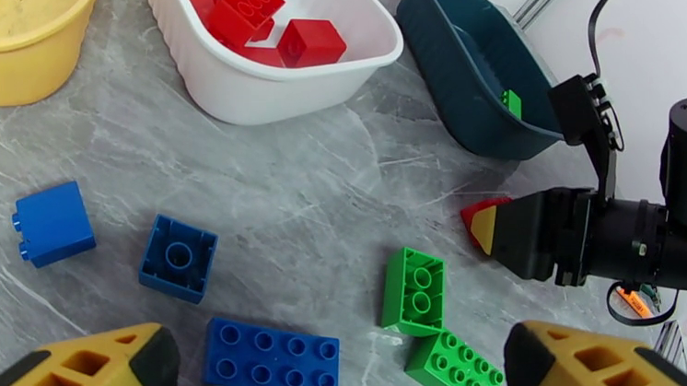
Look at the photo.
[request] Which direction, left or right, aligns the end effector with the yellow tray located at (41, 54)?
[reply] left
[request] Looking at the wrist camera feed, what's the up/down separation between the yellow tray located at (41, 54) and the gripper's pointing line? Roughly is fine.
[reply] 7 cm up
[request] Along the gripper's pointing direction, would the yellow tray located at (41, 54) lie beyond a 4 cm advance? Write 1 for yes and 0 for no.
[reply] 1
